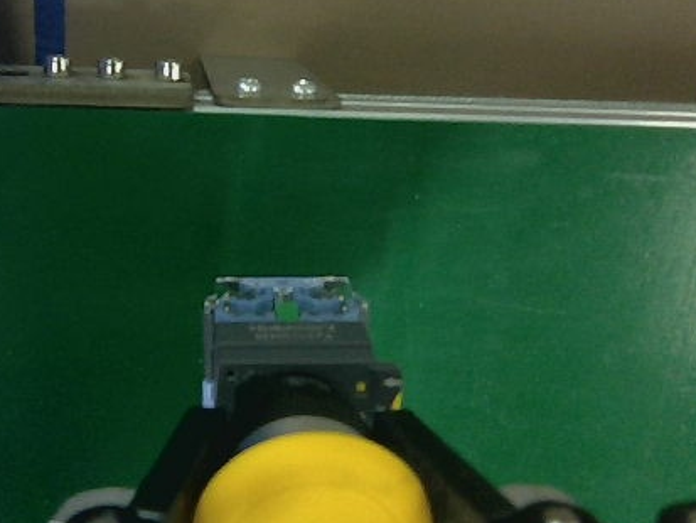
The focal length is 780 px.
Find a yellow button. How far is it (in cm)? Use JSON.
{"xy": [307, 501], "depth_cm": 12.1}
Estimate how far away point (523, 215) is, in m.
0.216
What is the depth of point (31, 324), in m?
0.211
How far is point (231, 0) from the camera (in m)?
0.264
